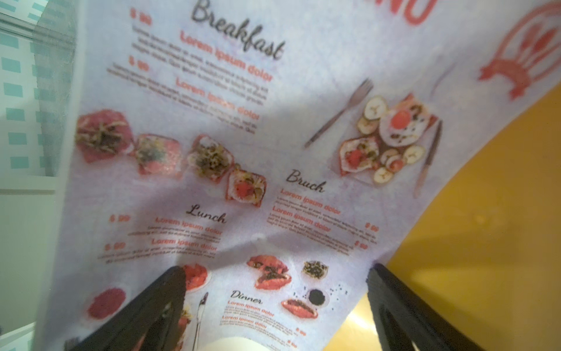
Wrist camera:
Along the gripper's own axes, the menu at x=273, y=129 is offset from the fingertips by 0.2cm to the left, 6.6cm up and 1.5cm forward.
